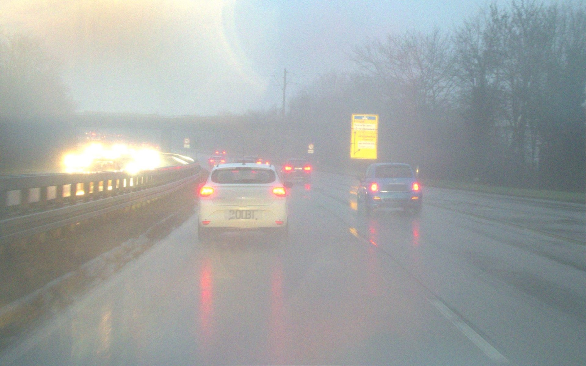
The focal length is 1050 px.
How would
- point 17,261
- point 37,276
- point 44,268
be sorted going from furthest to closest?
1. point 17,261
2. point 44,268
3. point 37,276

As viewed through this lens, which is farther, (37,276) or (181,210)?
(181,210)

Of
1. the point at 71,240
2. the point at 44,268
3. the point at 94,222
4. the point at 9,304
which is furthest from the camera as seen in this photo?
the point at 94,222

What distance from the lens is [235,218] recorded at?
1855cm

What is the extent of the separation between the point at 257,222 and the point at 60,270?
5790mm

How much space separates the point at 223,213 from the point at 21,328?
30.4 ft

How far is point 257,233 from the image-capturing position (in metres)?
18.7

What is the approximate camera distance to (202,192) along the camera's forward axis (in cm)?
1854

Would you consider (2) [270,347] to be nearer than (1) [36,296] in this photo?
No

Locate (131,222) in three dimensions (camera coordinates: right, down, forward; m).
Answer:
(-3.65, 0.97, 23.85)

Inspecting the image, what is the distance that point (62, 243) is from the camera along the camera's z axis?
1708 centimetres

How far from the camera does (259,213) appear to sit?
18.6 m

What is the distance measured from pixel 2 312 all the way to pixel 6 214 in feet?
15.8

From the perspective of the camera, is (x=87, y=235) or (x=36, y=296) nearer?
(x=36, y=296)

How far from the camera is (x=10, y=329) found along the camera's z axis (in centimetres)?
918

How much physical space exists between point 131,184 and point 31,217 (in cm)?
1059

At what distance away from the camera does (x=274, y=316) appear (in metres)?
18.5

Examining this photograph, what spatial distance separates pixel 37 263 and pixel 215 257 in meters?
4.81

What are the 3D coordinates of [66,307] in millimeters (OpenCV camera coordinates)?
(-2351, 1331, 10940)

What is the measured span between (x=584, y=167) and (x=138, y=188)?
3658cm

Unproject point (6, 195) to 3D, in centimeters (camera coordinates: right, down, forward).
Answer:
(-394, 23, 1448)

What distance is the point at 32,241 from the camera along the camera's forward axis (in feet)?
52.5

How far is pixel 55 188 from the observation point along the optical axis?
17.2 metres
